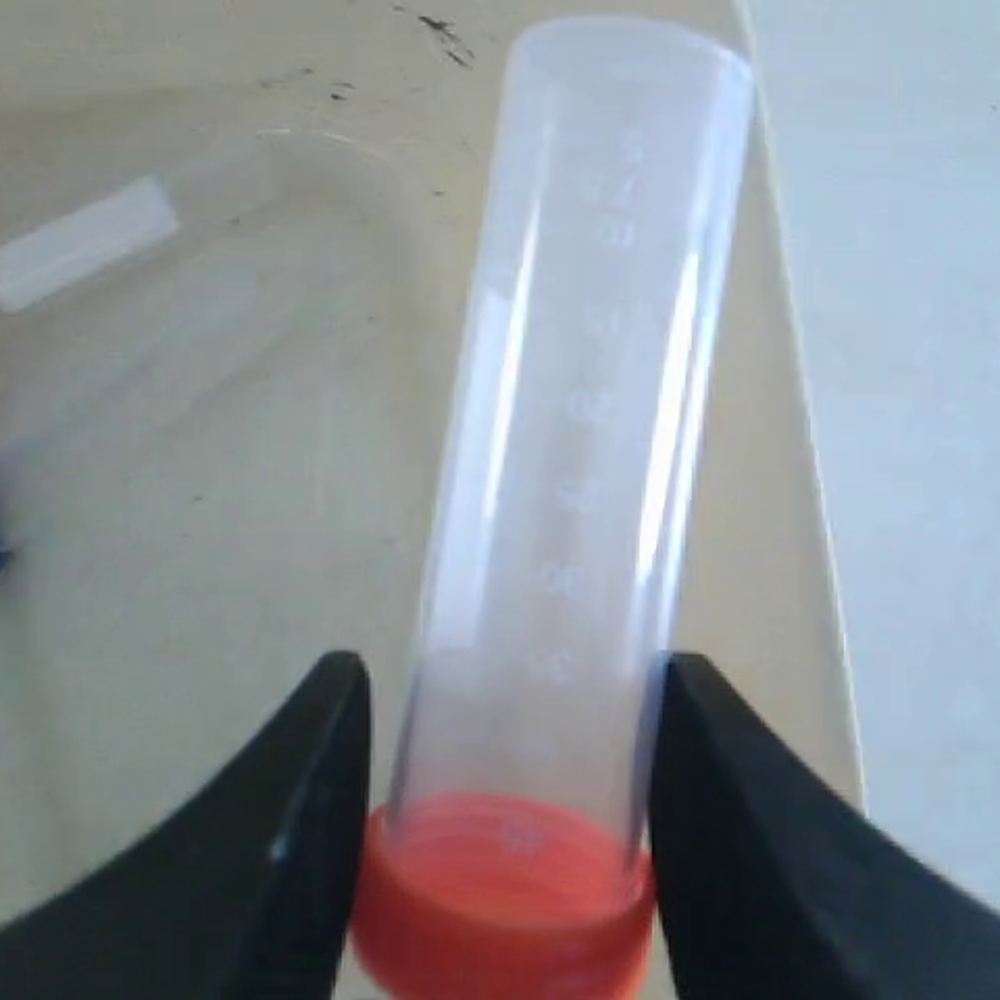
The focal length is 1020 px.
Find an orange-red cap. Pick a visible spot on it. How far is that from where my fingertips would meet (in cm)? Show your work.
Where the fingertips would meet: at (513, 733), depth ≈ 12.0 cm
Orange-red cap: at (455, 928), depth ≈ 9.6 cm
Forward = object depth - fingertip depth = 9.6 - 12.0 = -2.4 cm
Right of the fingertips ≈ -0.5 cm
Down from the fingertips ≈ 1.2 cm
Distance = √(forward² + right² + down²) = √((-2.4)² + (-0.5)² + 1.2²) = 2.7 cm
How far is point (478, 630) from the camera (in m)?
0.12
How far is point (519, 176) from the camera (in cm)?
11.8
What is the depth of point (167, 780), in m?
0.26
